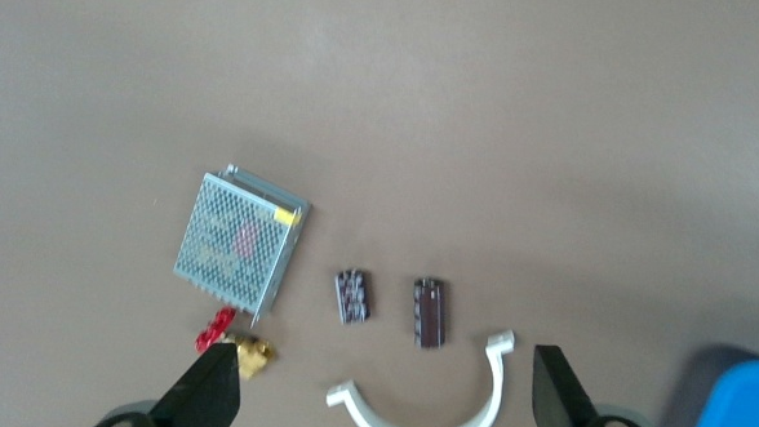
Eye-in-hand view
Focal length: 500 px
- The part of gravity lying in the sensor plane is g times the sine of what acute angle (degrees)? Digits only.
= 18
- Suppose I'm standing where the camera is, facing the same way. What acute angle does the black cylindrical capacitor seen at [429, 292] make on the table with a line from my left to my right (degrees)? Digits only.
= 88
